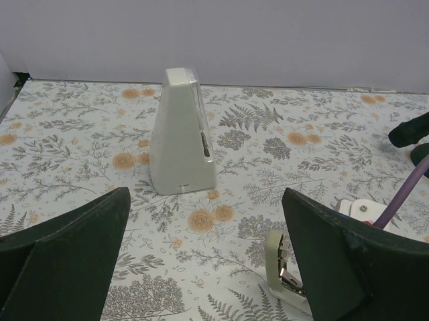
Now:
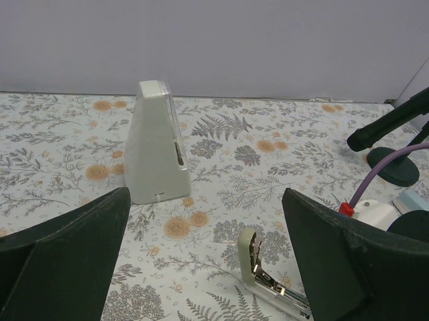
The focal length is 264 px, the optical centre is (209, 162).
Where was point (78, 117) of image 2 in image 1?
[107, 105]
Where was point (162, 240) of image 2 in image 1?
[185, 232]
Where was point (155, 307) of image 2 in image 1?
[176, 301]
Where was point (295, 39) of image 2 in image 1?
[335, 22]
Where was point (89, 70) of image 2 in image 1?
[118, 58]
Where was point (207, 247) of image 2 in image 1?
[231, 242]
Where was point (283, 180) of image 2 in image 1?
[315, 176]
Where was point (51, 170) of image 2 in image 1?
[79, 158]
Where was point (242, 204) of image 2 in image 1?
[269, 199]
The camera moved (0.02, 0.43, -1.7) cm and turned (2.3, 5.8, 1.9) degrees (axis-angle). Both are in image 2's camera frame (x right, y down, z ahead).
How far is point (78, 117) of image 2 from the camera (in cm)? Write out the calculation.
Match in image 1: (107, 105)
Lens distortion: small
Corrected for the turn = (107, 105) rotated by (-2.3, -5.8, -1.9) degrees = (74, 118)
Shift in x = 74 - 78 = -4 px, too small to triangulate
Depth ≈ 56.7 cm
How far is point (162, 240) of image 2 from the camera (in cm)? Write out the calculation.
Match in image 1: (185, 232)
Lens distortion: small
Corrected for the turn = (185, 232) rotated by (-2.3, -5.8, -1.9) degrees = (160, 246)
Shift in y = 246 - 240 = 6 px, too small to triangulate
Depth ≈ 41.0 cm
